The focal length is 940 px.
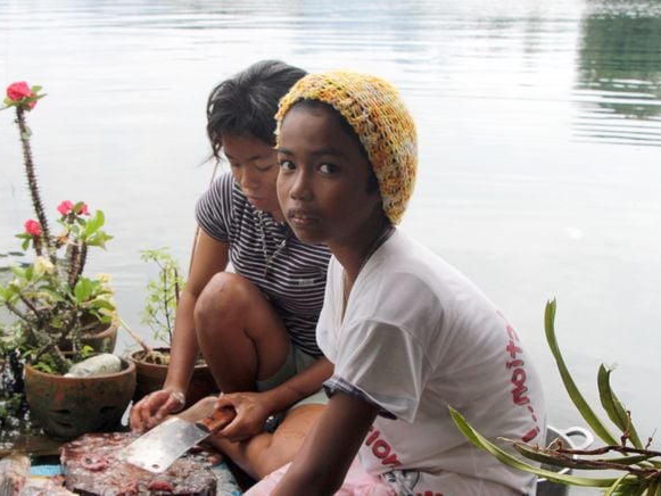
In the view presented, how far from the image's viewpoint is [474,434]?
1.08m

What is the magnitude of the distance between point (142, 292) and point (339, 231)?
8.26 ft

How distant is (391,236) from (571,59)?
441 inches

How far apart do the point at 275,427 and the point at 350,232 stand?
99cm

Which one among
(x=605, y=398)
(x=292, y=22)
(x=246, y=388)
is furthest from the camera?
(x=292, y=22)

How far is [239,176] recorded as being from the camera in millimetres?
2221

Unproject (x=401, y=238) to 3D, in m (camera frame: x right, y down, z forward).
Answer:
(0.12, -0.02, 1.66)

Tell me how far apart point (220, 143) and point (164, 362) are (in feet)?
2.81

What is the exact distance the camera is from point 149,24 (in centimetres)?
1599

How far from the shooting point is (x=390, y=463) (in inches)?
68.2

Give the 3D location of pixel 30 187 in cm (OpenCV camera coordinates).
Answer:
(-99, -20, 306)

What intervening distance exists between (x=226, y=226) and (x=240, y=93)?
499 millimetres

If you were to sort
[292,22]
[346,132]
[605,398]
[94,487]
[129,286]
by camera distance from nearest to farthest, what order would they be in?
[605,398], [346,132], [94,487], [129,286], [292,22]

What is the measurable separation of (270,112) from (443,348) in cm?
78

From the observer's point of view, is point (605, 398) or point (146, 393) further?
point (146, 393)

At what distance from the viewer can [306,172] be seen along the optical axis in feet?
5.20

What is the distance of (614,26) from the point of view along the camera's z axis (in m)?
16.9

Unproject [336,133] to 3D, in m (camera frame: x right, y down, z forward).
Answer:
(0.01, -0.19, 1.55)

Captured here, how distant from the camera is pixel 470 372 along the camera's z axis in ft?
5.41

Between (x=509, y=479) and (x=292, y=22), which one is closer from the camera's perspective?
(x=509, y=479)

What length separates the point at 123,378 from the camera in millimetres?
2518

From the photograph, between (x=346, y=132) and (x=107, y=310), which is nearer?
(x=346, y=132)

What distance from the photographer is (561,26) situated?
1773cm
